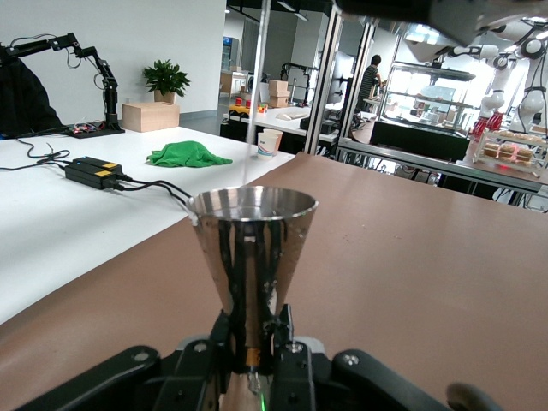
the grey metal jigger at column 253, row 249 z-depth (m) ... 0.106
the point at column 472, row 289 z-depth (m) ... 0.562
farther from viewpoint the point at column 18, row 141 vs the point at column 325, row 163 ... point at column 325, row 163
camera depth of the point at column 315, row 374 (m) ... 0.109
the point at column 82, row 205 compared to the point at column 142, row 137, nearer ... point at column 82, row 205
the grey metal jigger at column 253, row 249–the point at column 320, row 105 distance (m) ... 1.243
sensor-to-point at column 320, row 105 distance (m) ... 1.267
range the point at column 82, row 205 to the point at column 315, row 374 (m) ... 0.668
